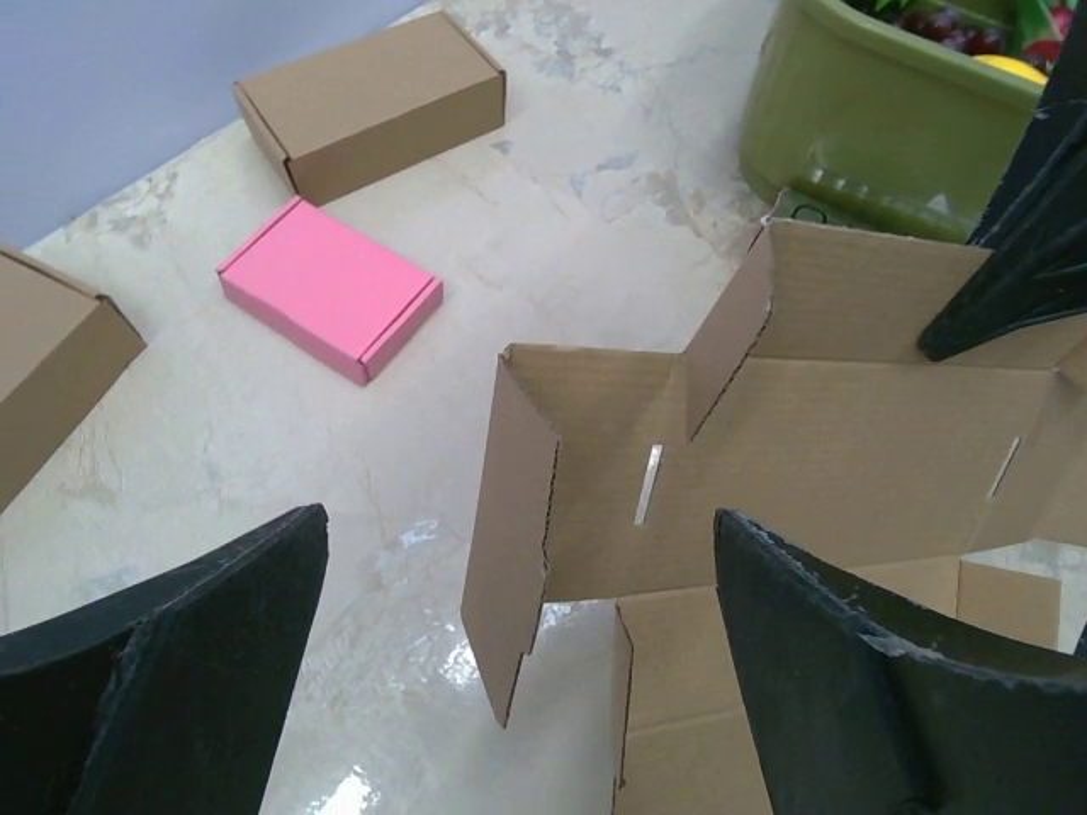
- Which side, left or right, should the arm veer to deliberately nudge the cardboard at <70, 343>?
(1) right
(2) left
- 2
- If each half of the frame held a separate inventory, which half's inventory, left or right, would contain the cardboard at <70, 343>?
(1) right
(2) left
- 2
